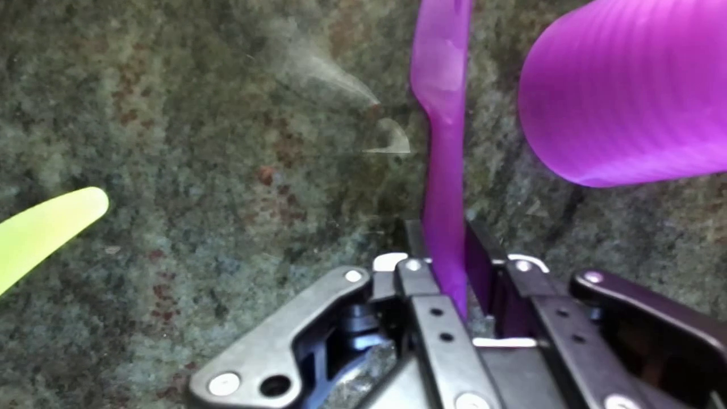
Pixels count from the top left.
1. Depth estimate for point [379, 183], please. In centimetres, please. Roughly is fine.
17 centimetres
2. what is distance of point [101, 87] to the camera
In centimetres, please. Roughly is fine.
16 centimetres
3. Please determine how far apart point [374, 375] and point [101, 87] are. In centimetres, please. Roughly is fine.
16 centimetres
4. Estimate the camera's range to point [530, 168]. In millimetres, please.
177 millimetres
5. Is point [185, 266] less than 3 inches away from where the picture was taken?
No
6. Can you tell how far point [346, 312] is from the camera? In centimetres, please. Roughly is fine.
11 centimetres
